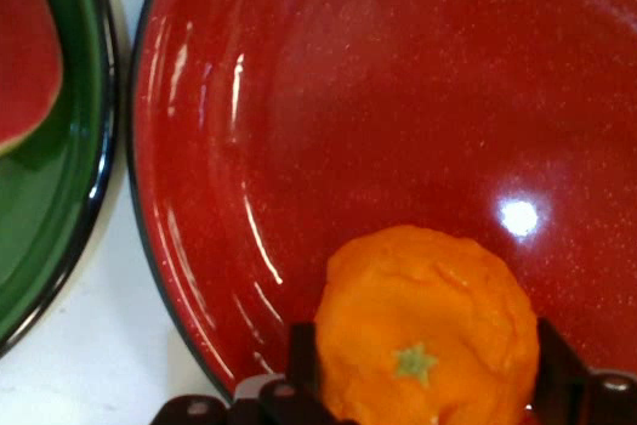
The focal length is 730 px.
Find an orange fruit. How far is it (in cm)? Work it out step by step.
Pixel: (427, 346)
Edges: (318, 349), (538, 349)
Span in the image = 538 - 318 = 220 px
True span ≈ 4.9 cm
Depth = focal length * true span / span in the image = 730 * 4.9 / 220 = 16.3 cm
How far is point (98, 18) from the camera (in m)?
0.241
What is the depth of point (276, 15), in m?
0.240
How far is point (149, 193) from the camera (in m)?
0.231
